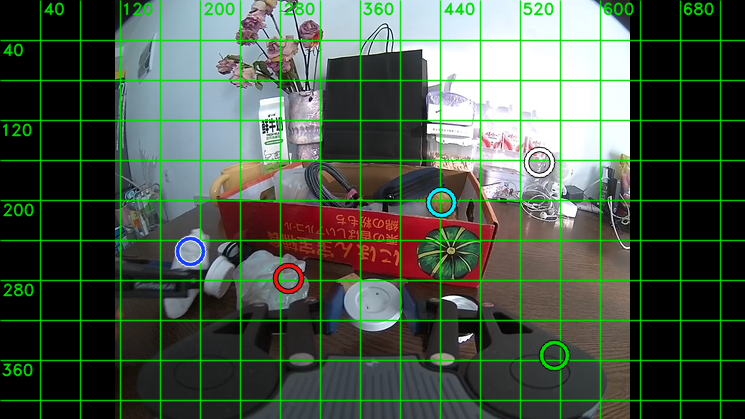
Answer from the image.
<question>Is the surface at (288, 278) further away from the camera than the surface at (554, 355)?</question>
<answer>yes</answer>
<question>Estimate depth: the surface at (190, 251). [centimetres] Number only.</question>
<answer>19.1</answer>
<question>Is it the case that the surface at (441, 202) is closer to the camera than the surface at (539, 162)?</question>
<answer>yes</answer>
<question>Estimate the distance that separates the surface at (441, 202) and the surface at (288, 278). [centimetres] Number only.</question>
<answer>20.3</answer>
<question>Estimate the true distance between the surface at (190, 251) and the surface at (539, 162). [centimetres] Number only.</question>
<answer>70.5</answer>
